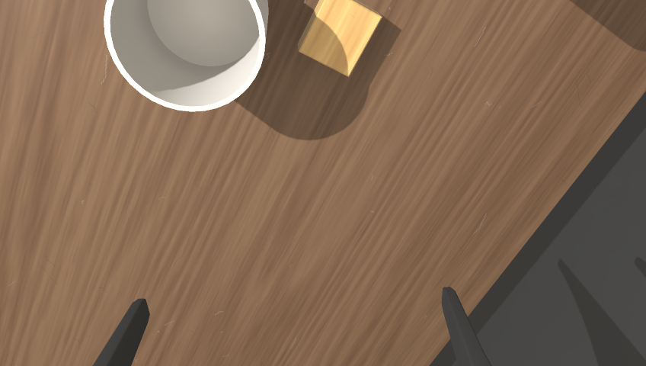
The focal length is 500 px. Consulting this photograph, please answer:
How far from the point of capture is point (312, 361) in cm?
49.1

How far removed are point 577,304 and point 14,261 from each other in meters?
0.505

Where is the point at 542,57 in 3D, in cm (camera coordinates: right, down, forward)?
(15.9, -9.0, 36.2)

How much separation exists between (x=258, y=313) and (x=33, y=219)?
20.1cm

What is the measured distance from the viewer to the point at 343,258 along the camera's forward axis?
434 millimetres

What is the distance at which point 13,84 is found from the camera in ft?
1.124

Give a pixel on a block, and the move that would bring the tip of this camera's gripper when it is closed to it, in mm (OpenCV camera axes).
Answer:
(339, 33), offset (17, -120, 214)

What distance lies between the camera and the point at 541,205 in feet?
1.390

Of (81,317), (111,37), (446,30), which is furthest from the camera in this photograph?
(81,317)

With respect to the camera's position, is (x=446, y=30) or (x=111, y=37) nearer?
(x=111, y=37)

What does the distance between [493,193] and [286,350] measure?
9.52 inches

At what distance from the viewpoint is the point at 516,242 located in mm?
441

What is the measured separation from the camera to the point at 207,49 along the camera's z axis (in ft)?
1.107

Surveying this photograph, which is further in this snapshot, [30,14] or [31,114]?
[31,114]

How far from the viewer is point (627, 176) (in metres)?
0.484

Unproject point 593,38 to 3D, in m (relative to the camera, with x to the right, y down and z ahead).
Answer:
(0.193, -0.103, 0.358)

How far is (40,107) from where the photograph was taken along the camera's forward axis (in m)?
0.352

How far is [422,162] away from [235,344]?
245 mm
